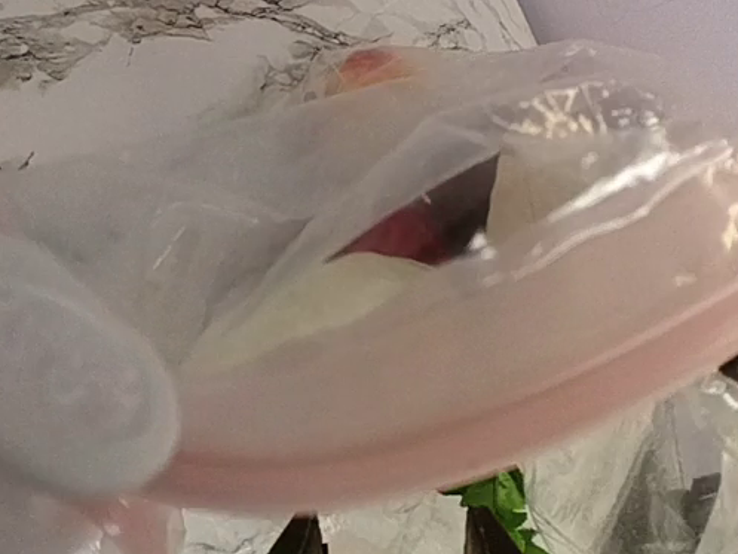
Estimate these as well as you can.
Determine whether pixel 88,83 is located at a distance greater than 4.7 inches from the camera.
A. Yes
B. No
A
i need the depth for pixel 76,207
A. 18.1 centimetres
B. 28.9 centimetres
A
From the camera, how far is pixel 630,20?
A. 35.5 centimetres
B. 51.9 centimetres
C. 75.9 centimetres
B
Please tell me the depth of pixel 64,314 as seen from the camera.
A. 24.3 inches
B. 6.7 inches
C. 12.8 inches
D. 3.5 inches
B
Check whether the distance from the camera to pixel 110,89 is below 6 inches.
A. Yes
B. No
B
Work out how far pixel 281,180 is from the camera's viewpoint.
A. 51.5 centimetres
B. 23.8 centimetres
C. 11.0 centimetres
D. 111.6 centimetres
B
